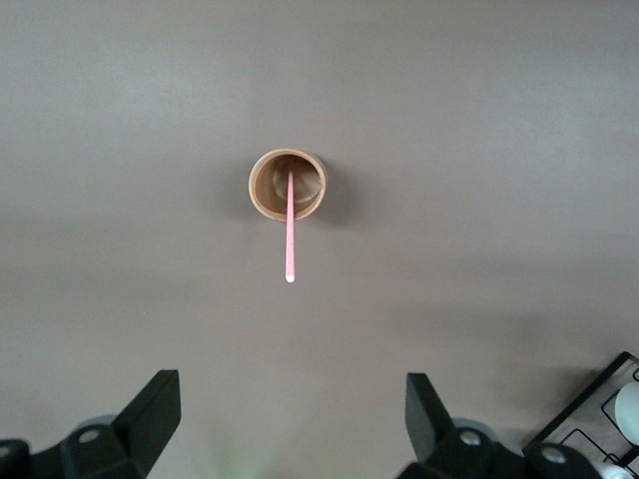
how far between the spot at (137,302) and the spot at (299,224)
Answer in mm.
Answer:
282 mm
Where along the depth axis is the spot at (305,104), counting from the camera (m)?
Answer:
0.517 m
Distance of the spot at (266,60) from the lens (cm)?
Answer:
50.7 cm
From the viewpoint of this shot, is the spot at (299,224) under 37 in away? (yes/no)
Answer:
yes
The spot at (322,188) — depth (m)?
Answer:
0.428 m
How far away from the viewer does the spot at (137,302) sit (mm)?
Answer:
592 mm
